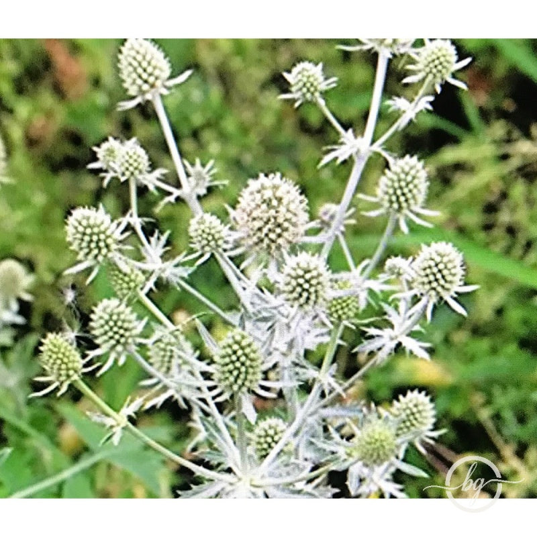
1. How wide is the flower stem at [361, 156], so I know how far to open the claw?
~0.3 centimetres
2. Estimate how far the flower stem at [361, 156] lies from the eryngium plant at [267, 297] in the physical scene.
~5.0 centimetres
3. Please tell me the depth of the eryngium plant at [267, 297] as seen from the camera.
~42.8 centimetres
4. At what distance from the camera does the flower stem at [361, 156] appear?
~44.1 centimetres
